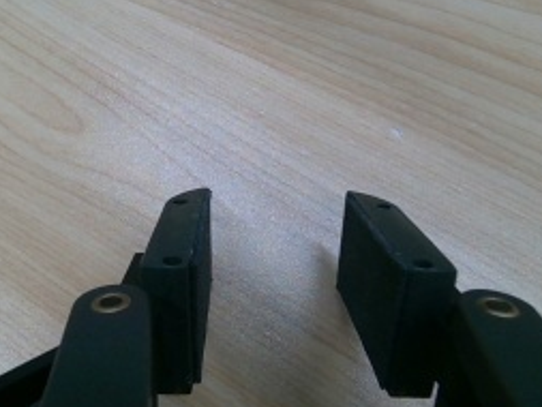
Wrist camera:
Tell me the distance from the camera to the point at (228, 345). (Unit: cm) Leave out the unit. 10.2
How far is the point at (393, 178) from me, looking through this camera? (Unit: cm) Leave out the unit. 12.6
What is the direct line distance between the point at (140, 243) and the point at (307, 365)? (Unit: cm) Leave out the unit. 4.8
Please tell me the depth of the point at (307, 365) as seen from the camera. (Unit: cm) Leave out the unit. 10.2
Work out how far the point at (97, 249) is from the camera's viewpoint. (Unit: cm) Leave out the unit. 10.9
